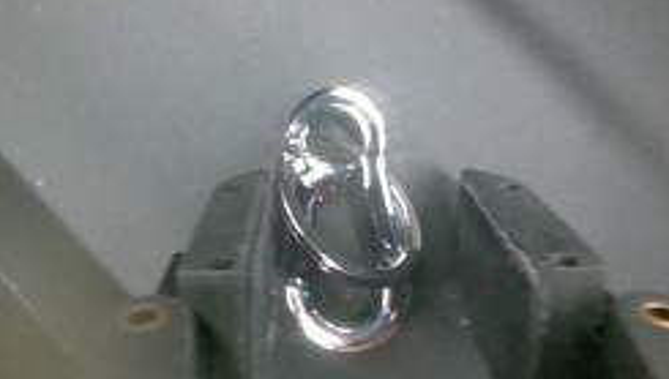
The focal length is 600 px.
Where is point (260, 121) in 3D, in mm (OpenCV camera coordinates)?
(-15, -13, 116)

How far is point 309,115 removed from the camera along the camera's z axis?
11.5 centimetres

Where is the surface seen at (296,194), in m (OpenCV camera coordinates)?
(-0.007, 0.001, 0.100)

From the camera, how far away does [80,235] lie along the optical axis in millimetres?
115

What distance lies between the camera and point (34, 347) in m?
0.113

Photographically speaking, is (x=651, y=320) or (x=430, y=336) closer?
(x=651, y=320)

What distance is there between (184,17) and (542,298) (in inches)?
3.28

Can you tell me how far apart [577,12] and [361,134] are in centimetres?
4.8

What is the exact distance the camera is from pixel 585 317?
7.2 cm

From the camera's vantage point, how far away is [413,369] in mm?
119

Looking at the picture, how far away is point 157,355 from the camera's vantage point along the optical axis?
63 mm

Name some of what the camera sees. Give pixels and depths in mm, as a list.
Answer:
- shiny metal carabiner clip (345, 219): 107 mm

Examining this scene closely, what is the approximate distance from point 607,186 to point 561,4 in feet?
0.121

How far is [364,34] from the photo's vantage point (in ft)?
0.380

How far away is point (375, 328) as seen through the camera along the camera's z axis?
117 mm

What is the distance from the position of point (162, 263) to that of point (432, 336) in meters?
0.055

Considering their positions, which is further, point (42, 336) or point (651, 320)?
point (42, 336)
